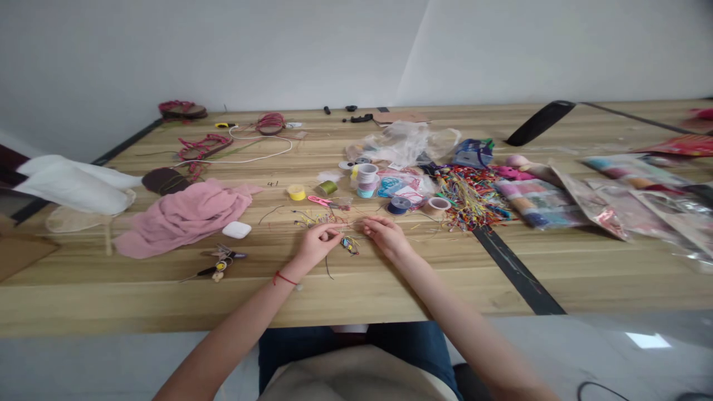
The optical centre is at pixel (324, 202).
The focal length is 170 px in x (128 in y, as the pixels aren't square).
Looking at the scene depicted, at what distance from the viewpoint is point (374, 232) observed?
388mm

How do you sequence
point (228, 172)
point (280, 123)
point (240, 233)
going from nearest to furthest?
point (240, 233) → point (228, 172) → point (280, 123)

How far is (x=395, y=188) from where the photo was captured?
0.49 metres

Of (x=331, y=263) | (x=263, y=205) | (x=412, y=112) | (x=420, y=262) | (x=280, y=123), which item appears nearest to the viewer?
(x=420, y=262)

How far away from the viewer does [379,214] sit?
1.469 feet

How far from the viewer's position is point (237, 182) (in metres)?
0.54

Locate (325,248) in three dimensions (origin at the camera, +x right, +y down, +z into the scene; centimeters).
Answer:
(0.1, 12.1, 34.1)

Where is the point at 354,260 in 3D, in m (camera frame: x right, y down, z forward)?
(0.063, 0.161, 0.361)

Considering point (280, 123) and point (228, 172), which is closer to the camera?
point (228, 172)

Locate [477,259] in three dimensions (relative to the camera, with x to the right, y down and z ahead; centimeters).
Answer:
(32.1, 16.1, 36.3)

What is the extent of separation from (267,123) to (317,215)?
2.128ft

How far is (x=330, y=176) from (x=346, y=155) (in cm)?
14.9

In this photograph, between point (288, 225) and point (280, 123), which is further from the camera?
point (280, 123)

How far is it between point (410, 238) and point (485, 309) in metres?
0.19

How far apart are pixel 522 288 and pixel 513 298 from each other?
33 millimetres

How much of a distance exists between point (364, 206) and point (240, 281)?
13.88 inches

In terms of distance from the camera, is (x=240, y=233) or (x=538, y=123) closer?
(x=240, y=233)

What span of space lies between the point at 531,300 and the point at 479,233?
16.6cm

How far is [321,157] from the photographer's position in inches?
24.98

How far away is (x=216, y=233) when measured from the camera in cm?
42.0

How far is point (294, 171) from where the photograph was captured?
0.58m

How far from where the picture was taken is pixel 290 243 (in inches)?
15.73

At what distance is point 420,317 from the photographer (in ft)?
0.97
